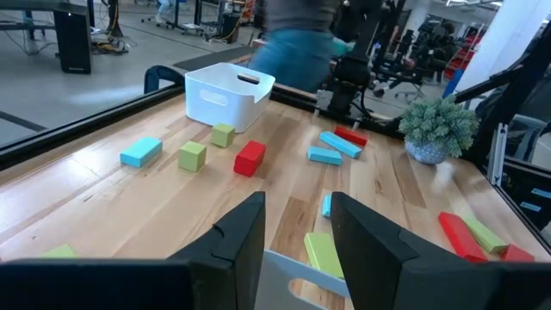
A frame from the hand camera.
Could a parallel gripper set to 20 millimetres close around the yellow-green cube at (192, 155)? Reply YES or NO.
NO.
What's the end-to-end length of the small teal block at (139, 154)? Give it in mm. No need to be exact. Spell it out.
Fifty-seven millimetres.
